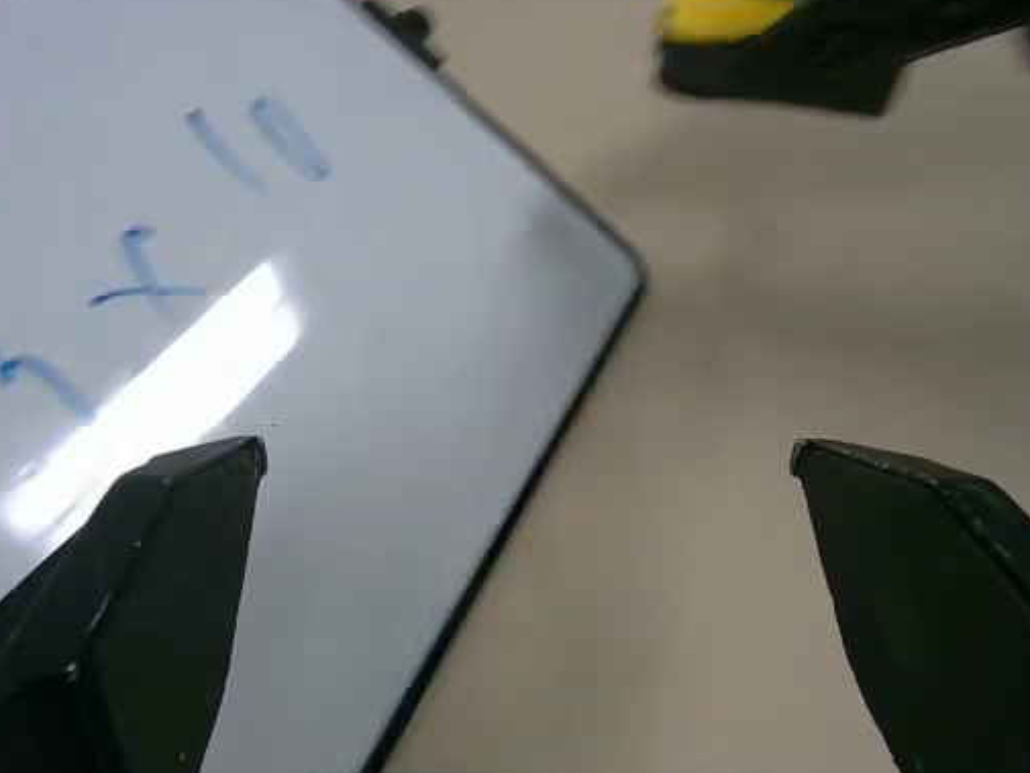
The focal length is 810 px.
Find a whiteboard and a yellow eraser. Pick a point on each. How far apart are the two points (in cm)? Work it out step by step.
Whiteboard: pixel (147, 204), depth ≈ 20.6 cm
Yellow eraser: pixel (700, 15), depth ≈ 21.7 cm
Gap across the image ≈ 15.5 cm
Depth gap = 21.7 − 20.6 = 1.1 cm
Total distance = √(gap across the image² + depth gap²) = √(15.5² + 1.1²) = 15.5 cm
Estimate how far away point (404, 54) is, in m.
0.276
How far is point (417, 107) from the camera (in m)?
0.268
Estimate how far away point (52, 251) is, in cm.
18.9
